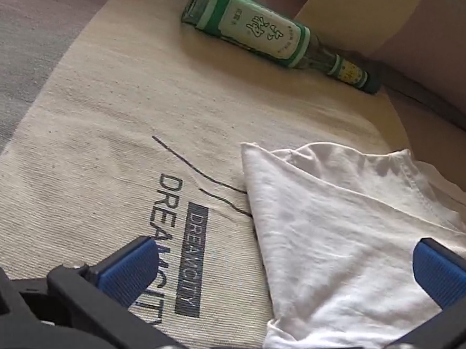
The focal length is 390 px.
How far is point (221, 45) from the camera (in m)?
0.383
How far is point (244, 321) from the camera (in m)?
0.201
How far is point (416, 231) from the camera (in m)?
0.323
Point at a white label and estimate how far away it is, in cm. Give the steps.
Location: (270, 35)
Edges: (252, 49), (269, 11)
Apparent span = √((269 - 252)² + (49 - 11)²) = 42 px
True span ≈ 4.2 cm
Distance = focal length × true span / apparent span = 390 × 4.2 / 42 = 39.0 cm
